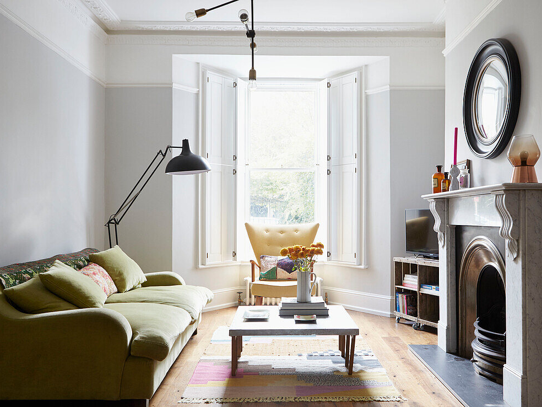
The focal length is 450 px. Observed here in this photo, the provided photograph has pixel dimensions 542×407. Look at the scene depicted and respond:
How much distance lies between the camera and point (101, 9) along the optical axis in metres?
4.54

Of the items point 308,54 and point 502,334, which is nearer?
point 502,334

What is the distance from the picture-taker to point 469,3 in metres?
3.36

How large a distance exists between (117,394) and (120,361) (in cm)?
18

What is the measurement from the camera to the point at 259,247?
5306 millimetres

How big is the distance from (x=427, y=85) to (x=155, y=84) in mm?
3040

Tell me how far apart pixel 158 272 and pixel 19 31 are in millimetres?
2258

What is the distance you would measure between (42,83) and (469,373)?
387cm

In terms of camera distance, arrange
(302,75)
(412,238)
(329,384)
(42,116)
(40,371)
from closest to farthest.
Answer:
(40,371) < (329,384) < (42,116) < (412,238) < (302,75)

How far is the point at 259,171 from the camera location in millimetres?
5810

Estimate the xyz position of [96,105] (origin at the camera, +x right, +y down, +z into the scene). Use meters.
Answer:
(-1.85, -1.04, 4.84)

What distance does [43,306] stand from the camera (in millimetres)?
2621

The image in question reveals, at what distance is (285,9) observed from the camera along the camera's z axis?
4556mm

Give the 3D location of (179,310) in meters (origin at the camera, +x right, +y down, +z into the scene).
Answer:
(-0.66, 0.77, 3.30)

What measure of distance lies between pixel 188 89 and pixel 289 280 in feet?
8.05

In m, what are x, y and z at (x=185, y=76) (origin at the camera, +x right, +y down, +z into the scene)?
(-0.98, -1.45, 5.18)

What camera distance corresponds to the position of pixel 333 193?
17.9 ft

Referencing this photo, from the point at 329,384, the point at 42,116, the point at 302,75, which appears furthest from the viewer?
the point at 302,75

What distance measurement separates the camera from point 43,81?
12.2 ft

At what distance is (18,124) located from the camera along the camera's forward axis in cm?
338

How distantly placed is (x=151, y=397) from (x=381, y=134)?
3.64m

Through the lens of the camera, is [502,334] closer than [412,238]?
Yes

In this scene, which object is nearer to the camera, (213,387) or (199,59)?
(213,387)
